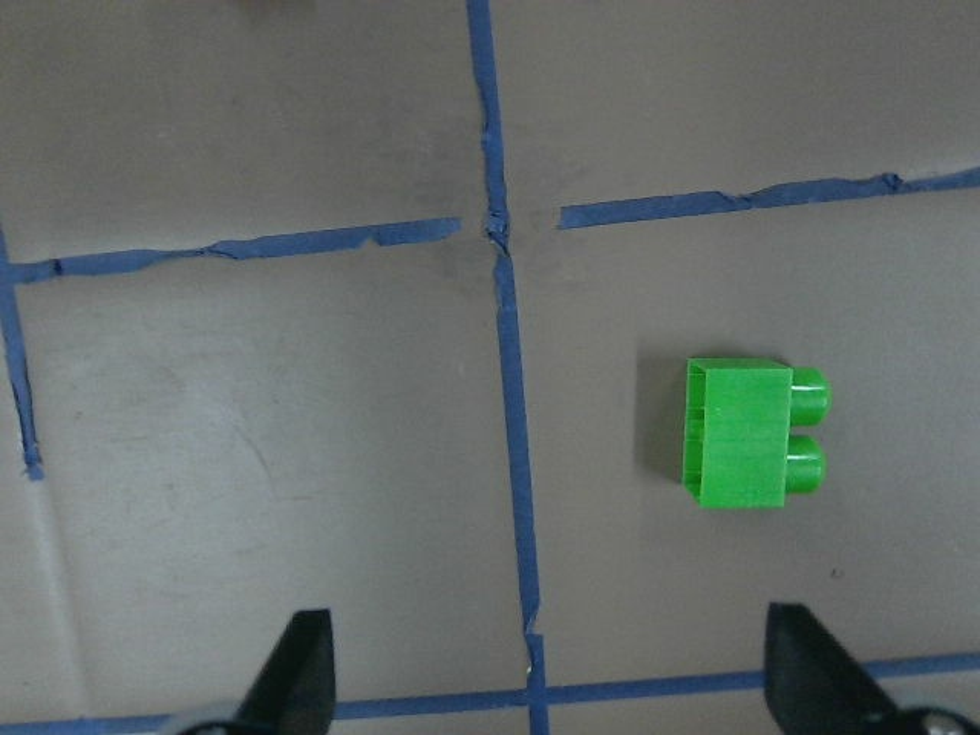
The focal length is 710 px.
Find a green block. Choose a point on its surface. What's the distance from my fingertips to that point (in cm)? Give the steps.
Where the fingertips would meet: pixel (545, 623), depth ~ 16.0 cm
Green block: pixel (743, 458), depth ~ 31.2 cm
Forward = object depth - fingertip depth = 31.2 - 16.0 = 15.2 cm
Right of the fingertips ~ 9.8 cm
Down from the fingertips ~ -1.8 cm
Straight-line distance = sqrt(forward**2 + right**2 + down**2) = sqrt(15.2**2 + 9.8**2 + (-1.8)**2) = 18.2 cm
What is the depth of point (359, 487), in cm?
35.2
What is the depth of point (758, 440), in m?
0.311
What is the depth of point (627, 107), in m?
0.319
